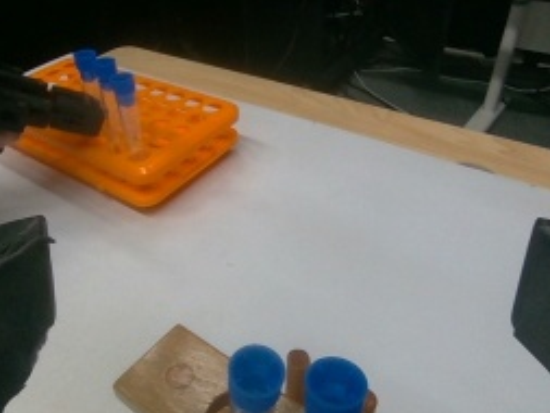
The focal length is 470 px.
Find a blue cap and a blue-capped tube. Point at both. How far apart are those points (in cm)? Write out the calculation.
Blue cap: pixel (335, 377), depth ≈ 12.9 cm
Blue-capped tube: pixel (255, 364), depth ≈ 13.5 cm
Offset across the image ≈ 2.2 cm
Depth offset = 13.5 - 12.9 = 0.6 cm
Distance = √(offset across the image² + depth offset²) = √(2.2² + 0.6²) = 2.3 cm
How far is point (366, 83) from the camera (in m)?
1.941
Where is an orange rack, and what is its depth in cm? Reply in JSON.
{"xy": [188, 118], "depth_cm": 40.5}
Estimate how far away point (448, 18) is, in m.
1.508
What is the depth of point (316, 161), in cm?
42.3
